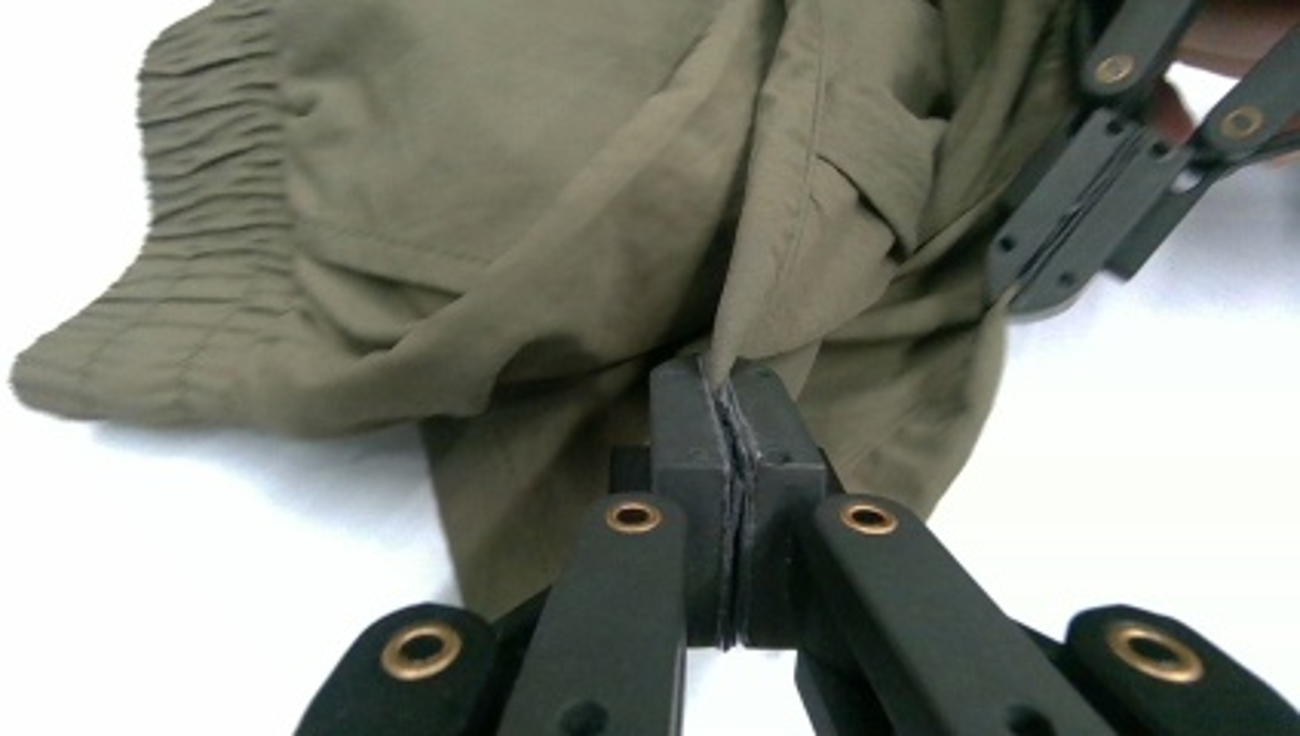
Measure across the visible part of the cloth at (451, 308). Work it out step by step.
Actual size ≈ 18.7 cm
Edges: (87, 308), (997, 308)
Apparent size = 997 - 87 = 910 px
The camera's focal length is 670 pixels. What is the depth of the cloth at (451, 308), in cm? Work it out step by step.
Distance from the camera = focal length * actual size / apparent size = 670 * 18.7 / 910 = 13.8 cm
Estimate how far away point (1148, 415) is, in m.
0.18
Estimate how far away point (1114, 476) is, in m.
0.17
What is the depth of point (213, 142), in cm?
17.5
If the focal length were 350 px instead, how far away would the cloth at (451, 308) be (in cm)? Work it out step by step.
Distance from the camera = focal length * actual size / apparent size = 350 * 18.7 / 910 = 7.2 cm
